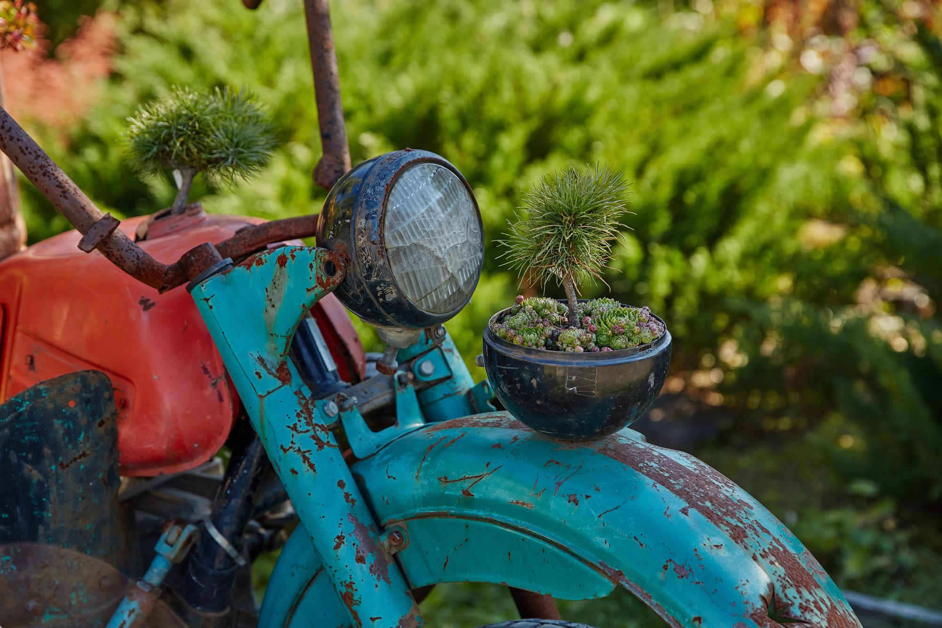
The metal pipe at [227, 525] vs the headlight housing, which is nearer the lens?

Of the metal pipe at [227, 525] and the headlight housing, the lower depth value goes to the headlight housing.

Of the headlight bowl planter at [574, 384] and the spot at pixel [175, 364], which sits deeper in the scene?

When the headlight bowl planter at [574, 384] and the spot at pixel [175, 364] are compared by camera distance, the farther is the spot at pixel [175, 364].

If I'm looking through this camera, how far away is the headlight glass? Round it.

Along the camera's viewing axis, the headlight glass is 4 ft out.

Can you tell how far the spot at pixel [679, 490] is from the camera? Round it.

The scene depth at the spot at pixel [679, 490] is 4 ft.

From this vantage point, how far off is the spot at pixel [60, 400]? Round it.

Along the camera's viewing axis, the spot at pixel [60, 400] is 4 ft out.

